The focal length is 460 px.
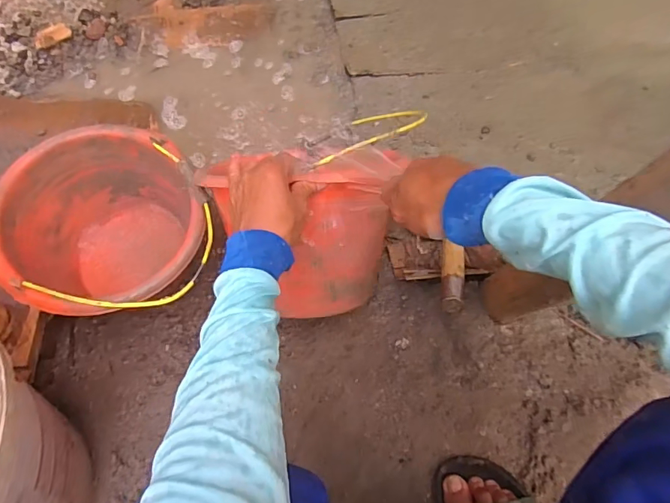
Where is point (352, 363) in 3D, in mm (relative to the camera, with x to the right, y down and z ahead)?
(23, 157, 660)

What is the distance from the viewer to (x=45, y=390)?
67.3cm

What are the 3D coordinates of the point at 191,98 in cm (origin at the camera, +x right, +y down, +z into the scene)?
(-28.4, -30.3, 86.8)

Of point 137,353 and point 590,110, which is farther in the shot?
point 590,110

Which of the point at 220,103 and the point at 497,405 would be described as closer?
the point at 497,405

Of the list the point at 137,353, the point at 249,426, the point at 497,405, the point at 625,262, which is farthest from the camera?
the point at 137,353

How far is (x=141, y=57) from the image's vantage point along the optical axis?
2.920 ft

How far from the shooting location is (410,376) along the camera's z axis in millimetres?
635

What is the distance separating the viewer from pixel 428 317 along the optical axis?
2.230 ft

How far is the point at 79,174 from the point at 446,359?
61.3 cm

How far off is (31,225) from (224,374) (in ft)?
1.59

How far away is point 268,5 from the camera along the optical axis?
0.93m

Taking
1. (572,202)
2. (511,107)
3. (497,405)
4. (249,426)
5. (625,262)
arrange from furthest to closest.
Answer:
(511,107)
(497,405)
(249,426)
(572,202)
(625,262)

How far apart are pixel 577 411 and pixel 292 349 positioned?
38.2 centimetres

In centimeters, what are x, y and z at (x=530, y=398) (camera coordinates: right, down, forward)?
(25.6, 19.1, 63.0)

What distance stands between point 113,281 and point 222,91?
16.27 inches

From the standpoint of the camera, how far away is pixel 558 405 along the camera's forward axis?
0.62 metres

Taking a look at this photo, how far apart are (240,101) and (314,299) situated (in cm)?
49.1

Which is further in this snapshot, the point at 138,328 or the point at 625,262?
the point at 138,328

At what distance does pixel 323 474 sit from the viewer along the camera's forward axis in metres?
0.61

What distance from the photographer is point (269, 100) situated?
0.87 m

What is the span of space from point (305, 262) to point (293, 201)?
12.3 centimetres

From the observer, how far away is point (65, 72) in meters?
0.87
